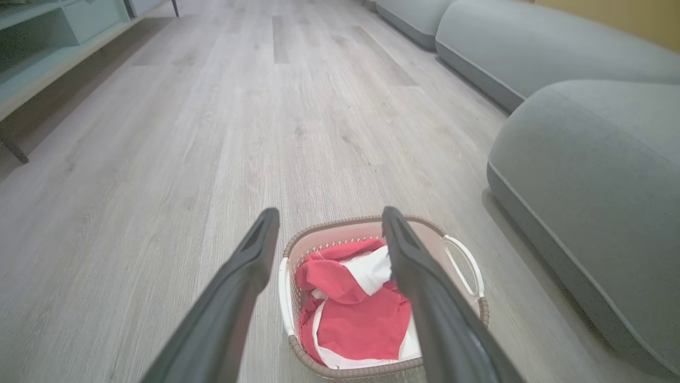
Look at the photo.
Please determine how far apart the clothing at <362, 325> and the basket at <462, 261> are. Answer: Looks like 20.2 centimetres.
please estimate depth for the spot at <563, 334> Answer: Maybe 50.5 centimetres.
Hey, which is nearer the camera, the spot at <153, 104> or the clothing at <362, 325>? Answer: The clothing at <362, 325>.
